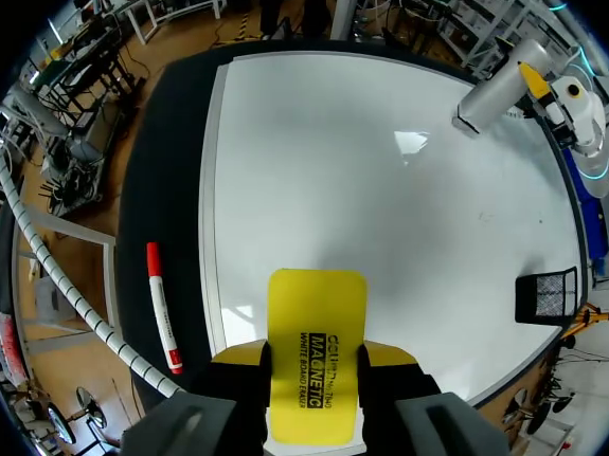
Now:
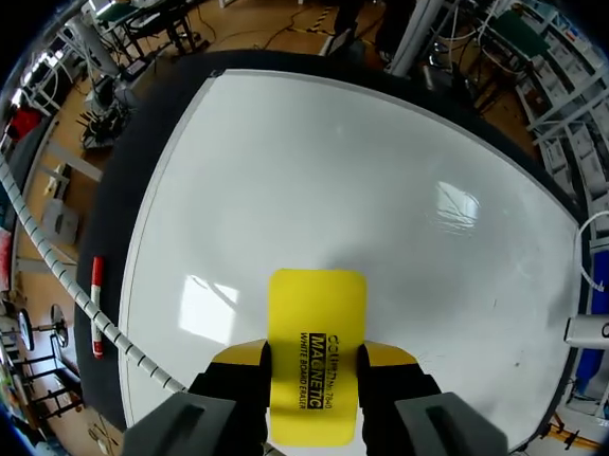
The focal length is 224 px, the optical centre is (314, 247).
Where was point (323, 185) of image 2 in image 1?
[365, 113]
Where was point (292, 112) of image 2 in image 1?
[314, 74]
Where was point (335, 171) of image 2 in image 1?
[367, 104]
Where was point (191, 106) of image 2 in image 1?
[216, 86]
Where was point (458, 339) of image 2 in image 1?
[494, 199]
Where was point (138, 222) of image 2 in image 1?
[203, 182]
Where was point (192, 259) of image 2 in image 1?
[286, 187]
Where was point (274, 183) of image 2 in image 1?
[331, 117]
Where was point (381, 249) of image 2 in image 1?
[421, 145]
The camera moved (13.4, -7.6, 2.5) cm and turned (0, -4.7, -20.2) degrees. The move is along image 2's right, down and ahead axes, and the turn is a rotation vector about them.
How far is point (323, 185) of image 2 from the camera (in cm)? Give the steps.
In image 1: (365, 113)
Lens distortion: too large to triangulate
Depth ≈ 21.6 cm
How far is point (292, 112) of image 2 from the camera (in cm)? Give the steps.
In image 1: (314, 74)
Lens distortion: too large to triangulate
Depth ≈ 22.6 cm
